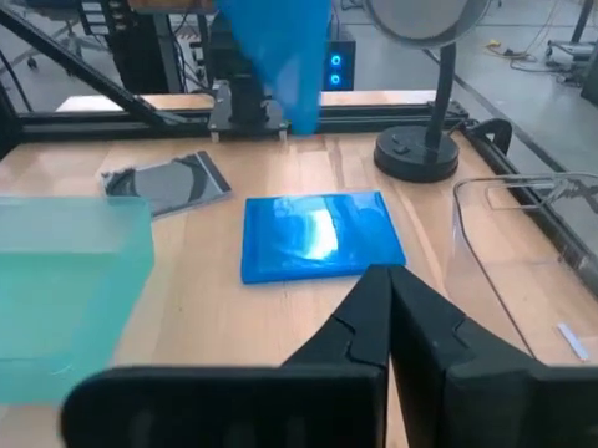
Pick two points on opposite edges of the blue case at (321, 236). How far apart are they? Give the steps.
Real span ≈ 17.3 cm
Edges: (243, 241), (396, 233)
Span in pixels = √((396 - 243)² + (241 - 233)²) = 153 px
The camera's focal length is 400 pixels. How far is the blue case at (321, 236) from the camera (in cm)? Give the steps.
Distance from the camera = focal length × real span / span in pixels = 400 × 17.3 / 153 = 45.2 cm
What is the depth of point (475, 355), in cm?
6.1
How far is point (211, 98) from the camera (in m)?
0.760
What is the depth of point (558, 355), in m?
0.358
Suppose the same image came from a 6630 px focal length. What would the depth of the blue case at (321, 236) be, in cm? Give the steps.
Distance from the camera = focal length × real span / span in pixels = 6630 × 17.3 / 153 = 749.7 cm
